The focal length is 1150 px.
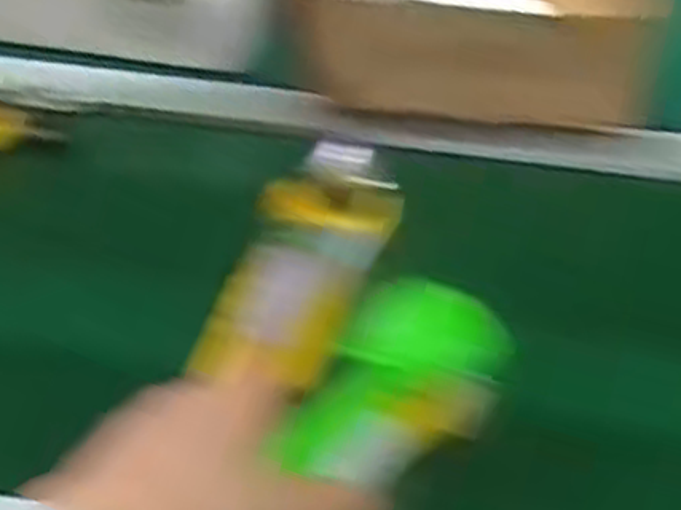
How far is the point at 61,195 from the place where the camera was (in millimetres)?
834

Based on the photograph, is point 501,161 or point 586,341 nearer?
point 586,341

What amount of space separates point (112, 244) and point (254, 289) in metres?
0.327

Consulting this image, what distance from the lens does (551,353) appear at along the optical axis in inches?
22.23

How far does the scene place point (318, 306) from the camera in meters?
0.563

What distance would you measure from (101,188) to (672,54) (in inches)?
22.98

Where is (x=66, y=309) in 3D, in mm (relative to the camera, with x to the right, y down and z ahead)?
(-204, 41, 858)

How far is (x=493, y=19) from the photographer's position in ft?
2.323

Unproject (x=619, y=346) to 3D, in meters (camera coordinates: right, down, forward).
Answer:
(0.138, 0.045, 0.567)

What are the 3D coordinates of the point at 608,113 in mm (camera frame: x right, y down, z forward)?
(169, -89, 729)

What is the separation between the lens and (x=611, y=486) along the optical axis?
1.794 feet

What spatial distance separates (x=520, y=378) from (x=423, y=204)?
124mm

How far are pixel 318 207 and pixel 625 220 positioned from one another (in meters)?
0.165

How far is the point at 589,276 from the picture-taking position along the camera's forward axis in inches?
23.16

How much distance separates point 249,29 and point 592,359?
31.9 cm

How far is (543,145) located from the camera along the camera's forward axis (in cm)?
69.7

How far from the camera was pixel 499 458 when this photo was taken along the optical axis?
1.805 ft

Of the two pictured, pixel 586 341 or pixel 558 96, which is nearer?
pixel 586 341

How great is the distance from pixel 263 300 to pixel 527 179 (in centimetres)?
17.6

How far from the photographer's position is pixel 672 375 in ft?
1.838
